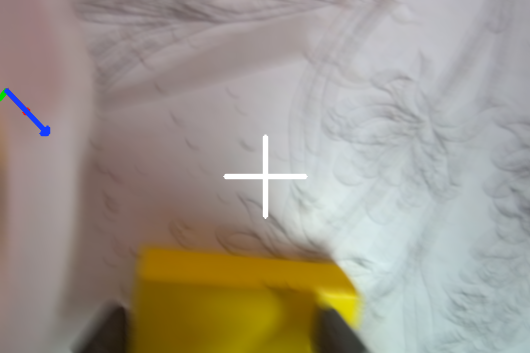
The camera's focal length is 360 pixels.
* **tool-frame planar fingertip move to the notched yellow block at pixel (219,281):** 2mm left / 13mm up.
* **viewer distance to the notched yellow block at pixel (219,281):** 92mm.
